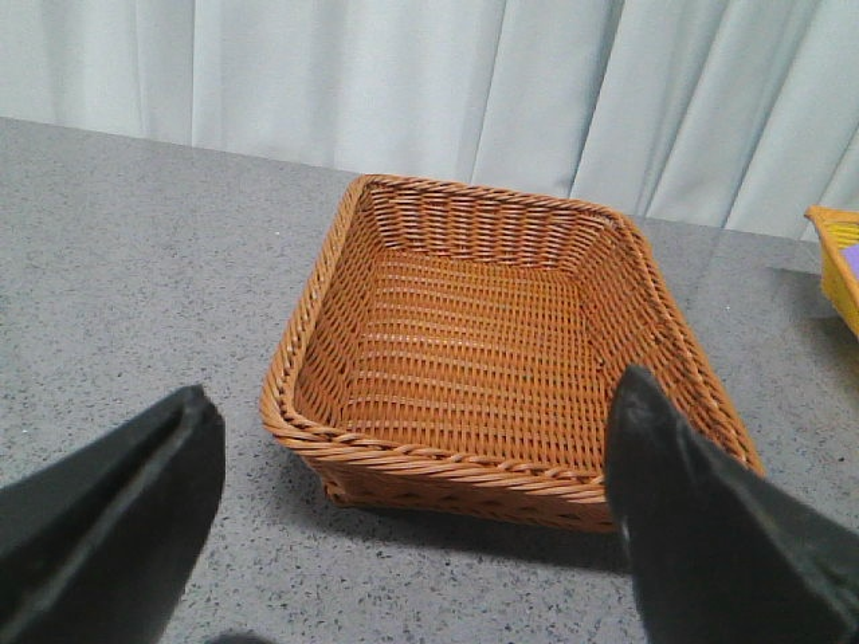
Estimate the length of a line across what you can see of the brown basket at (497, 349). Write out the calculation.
Physical size ≈ 24.4 cm
Edge pixels: (285, 331), (718, 377)
Size in pixels = √((718 − 285)² + (377 − 331)²) = 435 px
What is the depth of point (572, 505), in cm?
30.7
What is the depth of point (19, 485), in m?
0.073
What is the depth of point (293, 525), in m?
0.326
